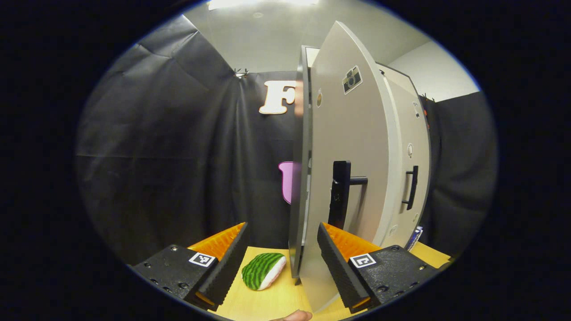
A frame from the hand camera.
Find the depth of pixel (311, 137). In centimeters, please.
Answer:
Looks like 32.3 centimeters.
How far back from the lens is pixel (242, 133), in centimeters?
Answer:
I'd estimate 83.8 centimeters.
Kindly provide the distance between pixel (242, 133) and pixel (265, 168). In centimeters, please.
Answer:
About 28.4 centimeters.
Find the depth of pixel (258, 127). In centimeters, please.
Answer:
I'd say 83.0 centimeters.
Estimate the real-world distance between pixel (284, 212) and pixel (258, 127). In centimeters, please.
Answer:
Roughly 60.2 centimeters in a straight line.
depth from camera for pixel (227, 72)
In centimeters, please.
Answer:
Around 68.2 centimeters.
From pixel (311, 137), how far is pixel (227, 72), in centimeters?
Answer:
Straight line: 81.1 centimeters.
